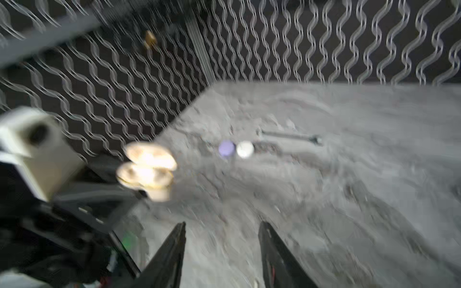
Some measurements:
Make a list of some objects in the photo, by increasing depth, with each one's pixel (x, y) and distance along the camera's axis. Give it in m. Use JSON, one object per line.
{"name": "white round object", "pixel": [245, 149], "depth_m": 0.442}
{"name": "purple round object", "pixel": [226, 148], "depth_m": 0.472}

